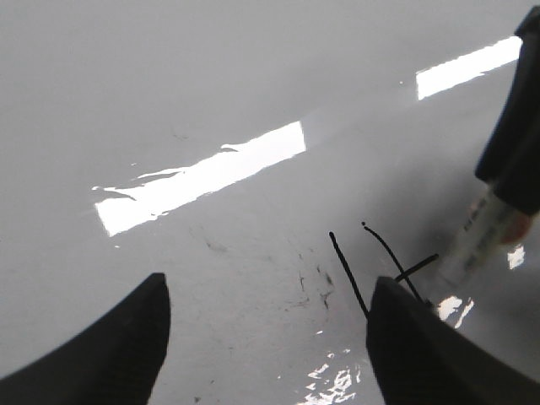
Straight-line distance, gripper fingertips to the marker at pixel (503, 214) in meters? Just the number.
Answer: 0.141
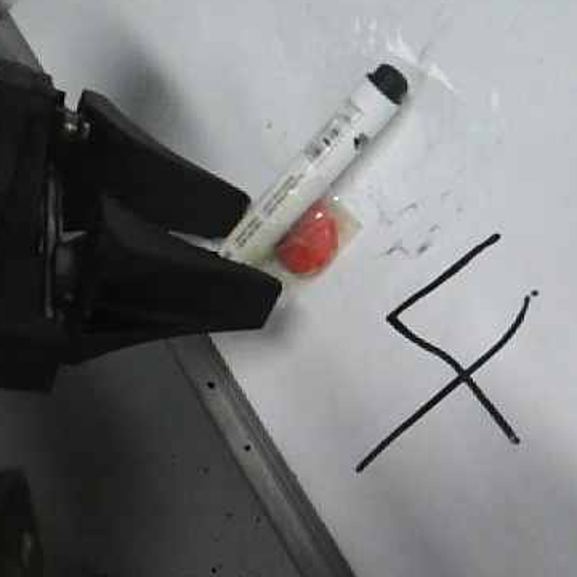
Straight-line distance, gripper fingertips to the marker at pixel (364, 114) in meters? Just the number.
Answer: 0.180
